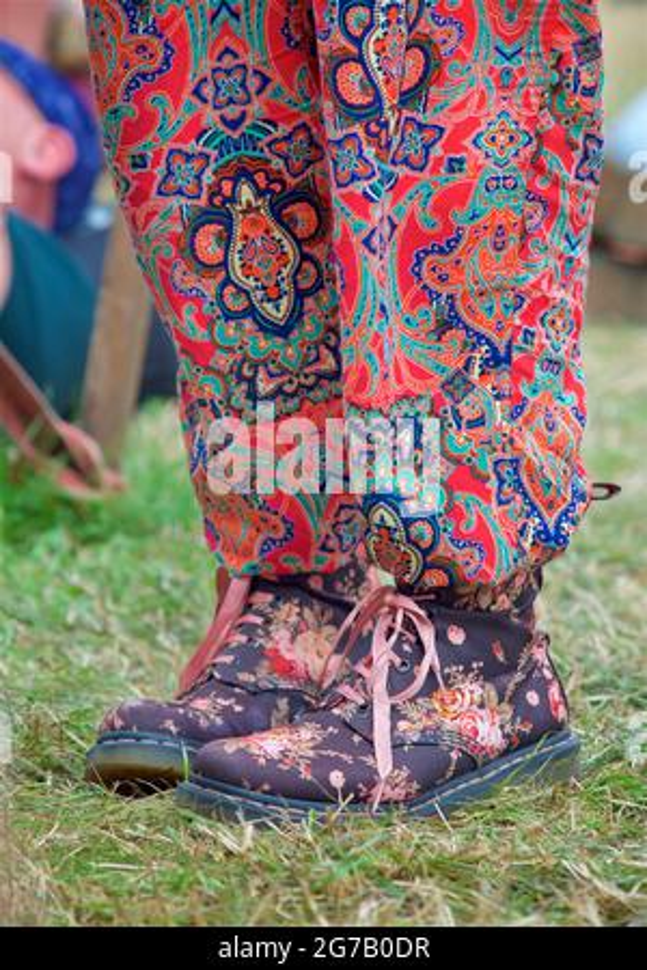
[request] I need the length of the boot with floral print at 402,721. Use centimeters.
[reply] around 26 centimeters
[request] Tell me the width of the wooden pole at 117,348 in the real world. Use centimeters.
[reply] 6 centimeters wide.
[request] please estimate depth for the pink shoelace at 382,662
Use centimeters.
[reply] Roughly 162 centimeters.
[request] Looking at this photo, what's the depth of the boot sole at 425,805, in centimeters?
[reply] Roughly 159 centimeters from the viewpoint.
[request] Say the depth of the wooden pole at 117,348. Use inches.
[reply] I'd estimate 105 inches.
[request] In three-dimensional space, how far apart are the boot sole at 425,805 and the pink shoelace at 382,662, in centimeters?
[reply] approx 10 centimeters
